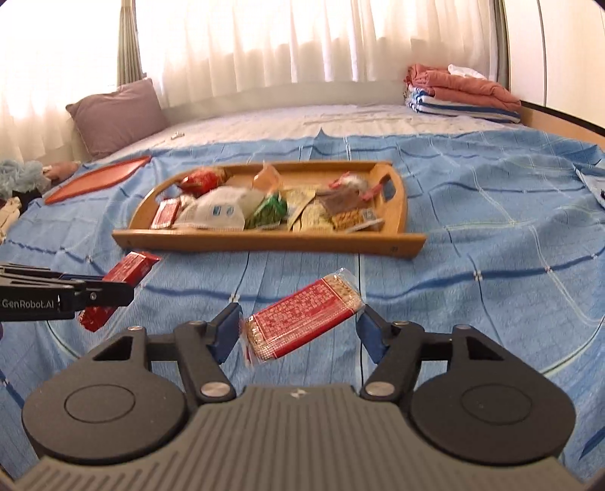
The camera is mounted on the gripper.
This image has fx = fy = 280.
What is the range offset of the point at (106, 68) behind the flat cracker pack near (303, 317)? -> Approx. 1050 millimetres.
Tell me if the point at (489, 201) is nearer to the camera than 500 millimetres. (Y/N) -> Y.
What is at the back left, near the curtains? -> It is a mauve pillow leaning against the edge of the bed.
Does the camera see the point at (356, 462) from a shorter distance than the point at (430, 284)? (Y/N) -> Y.
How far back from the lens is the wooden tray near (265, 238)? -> Approx. 279 millimetres.
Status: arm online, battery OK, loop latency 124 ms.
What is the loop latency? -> The loop latency is 124 ms.
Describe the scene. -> A gripper holds a red and gold packet above a bed covered with blue patterned fabric. Behind it is a tray of assorted wrapped items, and another gripper on the left holds a red packet. Folded bedding, a pillow and pale curtains are in the background.
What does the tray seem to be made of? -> The tray seems to be made of wood.
